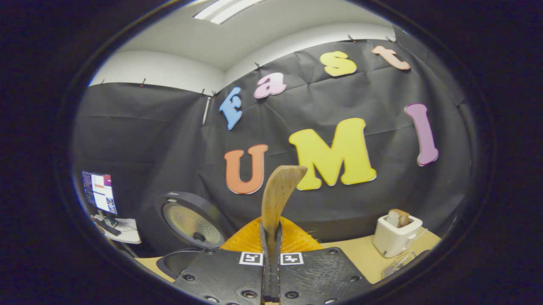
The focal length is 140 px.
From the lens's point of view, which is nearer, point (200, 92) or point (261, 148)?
point (261, 148)

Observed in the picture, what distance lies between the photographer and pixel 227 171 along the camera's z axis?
886mm

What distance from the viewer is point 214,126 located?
1050 mm

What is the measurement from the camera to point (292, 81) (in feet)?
2.309

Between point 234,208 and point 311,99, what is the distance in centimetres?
84.5

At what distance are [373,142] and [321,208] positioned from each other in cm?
39.0

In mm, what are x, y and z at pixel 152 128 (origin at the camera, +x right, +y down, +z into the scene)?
(-902, -322, 761)

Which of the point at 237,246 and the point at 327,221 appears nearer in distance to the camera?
the point at 237,246

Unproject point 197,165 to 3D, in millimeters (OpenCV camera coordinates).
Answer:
(-569, 4, 1013)

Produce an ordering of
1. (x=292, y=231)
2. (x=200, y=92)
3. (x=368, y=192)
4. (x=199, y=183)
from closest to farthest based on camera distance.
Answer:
(x=292, y=231) → (x=368, y=192) → (x=199, y=183) → (x=200, y=92)

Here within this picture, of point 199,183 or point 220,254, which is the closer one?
point 220,254

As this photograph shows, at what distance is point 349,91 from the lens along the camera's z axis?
51.3 centimetres

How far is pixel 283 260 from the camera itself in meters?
0.065

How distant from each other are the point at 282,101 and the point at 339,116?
1.120 feet

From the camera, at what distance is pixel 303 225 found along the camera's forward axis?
23.39 inches

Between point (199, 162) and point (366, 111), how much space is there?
3.834 ft

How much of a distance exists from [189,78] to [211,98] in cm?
91.0

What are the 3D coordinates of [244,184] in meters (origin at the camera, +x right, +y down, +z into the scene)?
(-0.141, 0.123, 0.798)

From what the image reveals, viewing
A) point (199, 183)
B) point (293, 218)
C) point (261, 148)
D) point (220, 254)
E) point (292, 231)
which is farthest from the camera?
point (199, 183)

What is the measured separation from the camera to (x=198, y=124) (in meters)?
1.075

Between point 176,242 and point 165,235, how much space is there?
0.108 metres

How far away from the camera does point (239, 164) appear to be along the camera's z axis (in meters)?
0.842

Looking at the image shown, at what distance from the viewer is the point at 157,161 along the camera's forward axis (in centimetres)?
78.1
